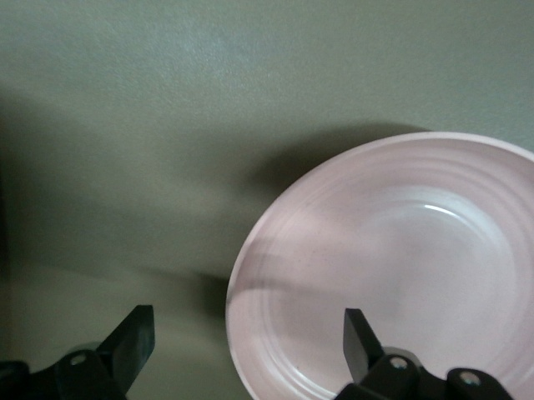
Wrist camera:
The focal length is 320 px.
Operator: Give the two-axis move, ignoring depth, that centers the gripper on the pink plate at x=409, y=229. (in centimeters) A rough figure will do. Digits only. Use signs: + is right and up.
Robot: 9, 5
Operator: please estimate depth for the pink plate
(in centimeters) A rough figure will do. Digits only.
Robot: 18
